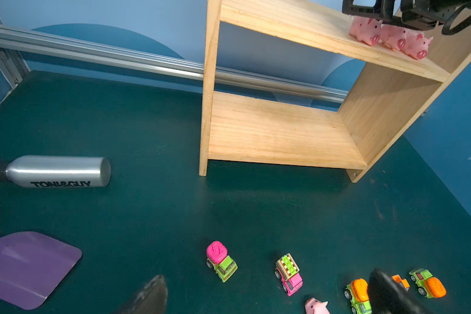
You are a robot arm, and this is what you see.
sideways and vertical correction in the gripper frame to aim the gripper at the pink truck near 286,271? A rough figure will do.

Right: 4 centimeters / down: 19 centimeters

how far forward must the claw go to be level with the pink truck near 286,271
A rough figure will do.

15 centimeters

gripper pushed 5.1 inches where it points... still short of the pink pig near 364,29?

Yes

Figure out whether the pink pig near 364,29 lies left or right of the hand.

Right

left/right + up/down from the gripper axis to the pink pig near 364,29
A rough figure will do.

Right: 14 centimeters / up: 12 centimeters

